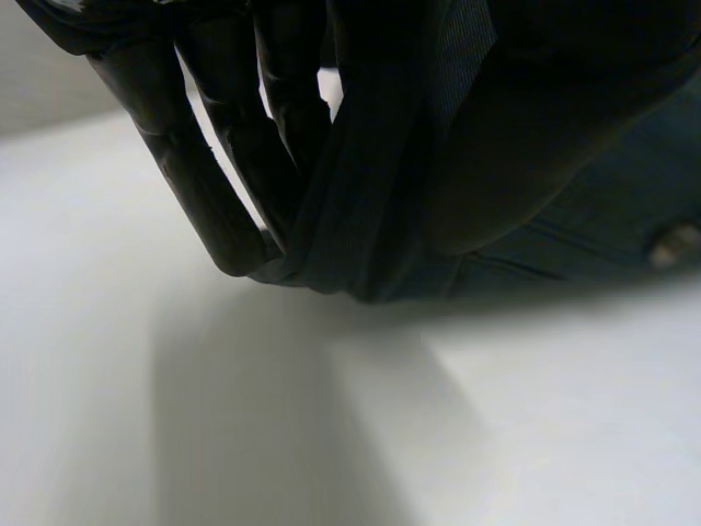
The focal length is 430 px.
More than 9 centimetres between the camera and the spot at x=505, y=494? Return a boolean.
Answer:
true
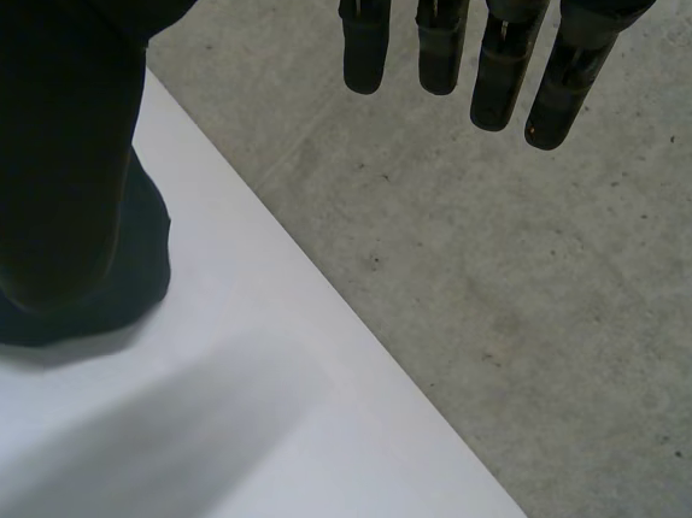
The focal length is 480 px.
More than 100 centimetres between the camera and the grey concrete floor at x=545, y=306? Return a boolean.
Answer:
false
